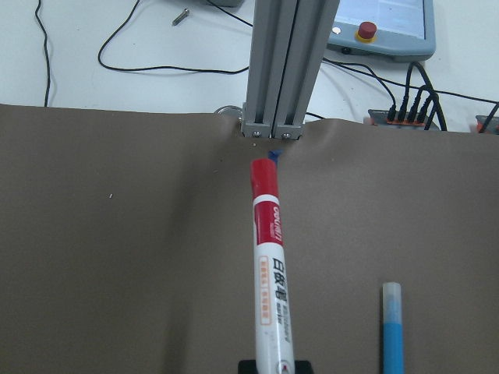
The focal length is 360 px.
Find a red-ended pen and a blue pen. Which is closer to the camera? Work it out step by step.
Red-ended pen: at (273, 317), depth: about 15.3 cm
Blue pen: at (392, 295), depth: about 32.1 cm
Comparison: 15.3 < 32.1
Answer: red-ended pen
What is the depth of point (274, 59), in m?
0.312
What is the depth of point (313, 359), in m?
0.297
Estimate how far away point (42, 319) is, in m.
0.300
